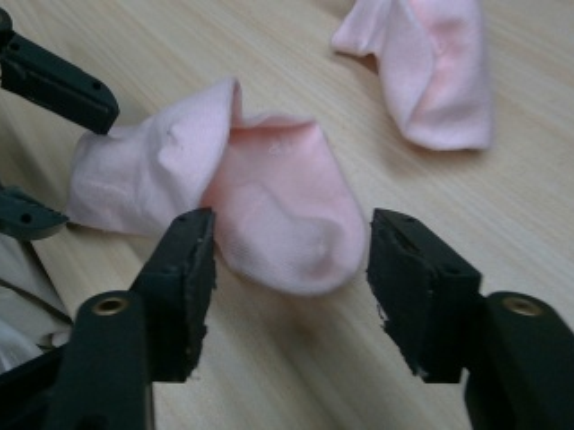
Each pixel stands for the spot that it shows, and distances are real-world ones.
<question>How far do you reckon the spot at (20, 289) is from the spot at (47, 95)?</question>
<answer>137 mm</answer>
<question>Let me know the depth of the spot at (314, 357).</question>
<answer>128 mm</answer>
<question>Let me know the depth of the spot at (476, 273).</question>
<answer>72 mm</answer>
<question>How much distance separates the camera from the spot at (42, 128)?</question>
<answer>186 mm</answer>
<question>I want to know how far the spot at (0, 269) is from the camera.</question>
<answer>216 mm</answer>
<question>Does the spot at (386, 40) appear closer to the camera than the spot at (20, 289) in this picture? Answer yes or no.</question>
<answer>yes</answer>
